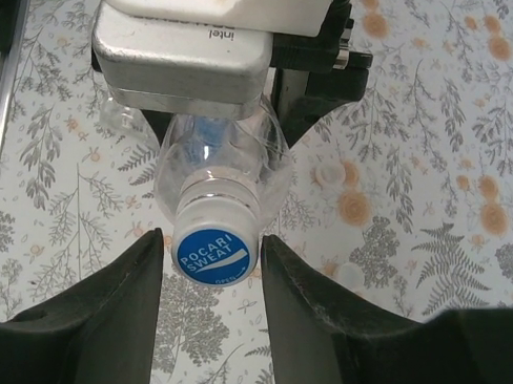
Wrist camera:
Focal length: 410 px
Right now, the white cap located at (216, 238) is 1.4cm from the gripper tips.
